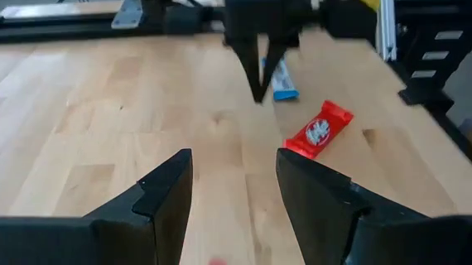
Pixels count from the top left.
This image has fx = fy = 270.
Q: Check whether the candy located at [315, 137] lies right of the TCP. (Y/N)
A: Y.
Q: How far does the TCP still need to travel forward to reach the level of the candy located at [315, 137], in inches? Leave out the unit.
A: 6.9
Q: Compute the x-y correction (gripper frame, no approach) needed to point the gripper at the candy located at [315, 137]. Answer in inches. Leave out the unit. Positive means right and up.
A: [4.2, -2.6]
